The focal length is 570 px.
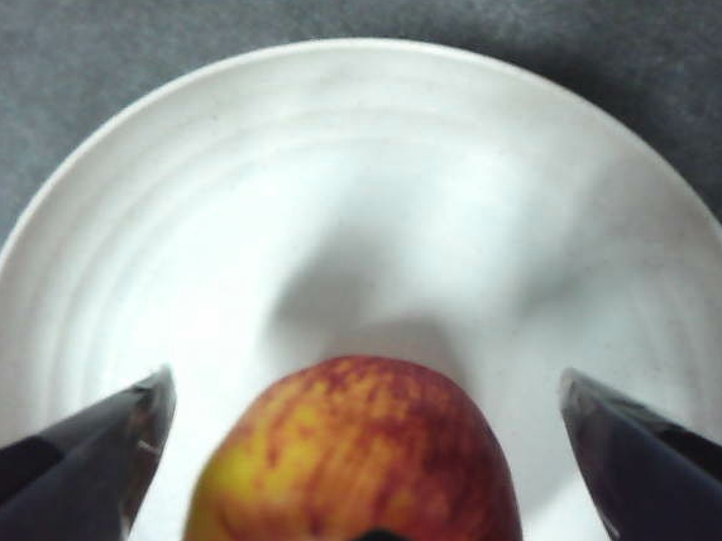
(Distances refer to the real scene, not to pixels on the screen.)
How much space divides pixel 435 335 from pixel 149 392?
0.08m

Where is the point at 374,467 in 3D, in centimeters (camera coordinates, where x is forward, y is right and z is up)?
(9.8, 0.2, -3.4)

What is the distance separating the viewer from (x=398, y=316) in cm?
16.4

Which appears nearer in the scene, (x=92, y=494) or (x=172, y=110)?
(x=92, y=494)

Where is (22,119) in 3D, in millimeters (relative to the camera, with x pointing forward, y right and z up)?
(173, -101, 45)

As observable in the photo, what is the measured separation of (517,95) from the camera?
5.15 inches

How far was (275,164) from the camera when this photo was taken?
0.515 feet

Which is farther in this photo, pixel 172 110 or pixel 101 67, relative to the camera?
pixel 101 67

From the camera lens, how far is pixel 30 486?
83 millimetres

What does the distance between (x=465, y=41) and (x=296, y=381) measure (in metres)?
0.10

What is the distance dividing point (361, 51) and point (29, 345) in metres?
0.12

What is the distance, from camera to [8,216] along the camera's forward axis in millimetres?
176

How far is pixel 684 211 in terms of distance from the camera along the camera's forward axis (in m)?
0.13

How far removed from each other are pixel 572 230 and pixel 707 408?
55mm

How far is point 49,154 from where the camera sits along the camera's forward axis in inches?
6.81

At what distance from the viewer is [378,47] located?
13.2 cm

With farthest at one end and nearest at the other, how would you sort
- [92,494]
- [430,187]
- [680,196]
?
[430,187] > [680,196] > [92,494]

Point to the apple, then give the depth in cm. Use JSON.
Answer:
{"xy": [358, 473], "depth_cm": 9.7}
